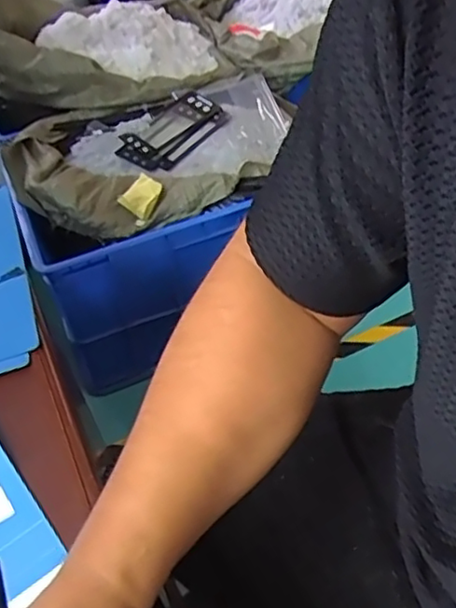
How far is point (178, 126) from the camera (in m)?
1.25
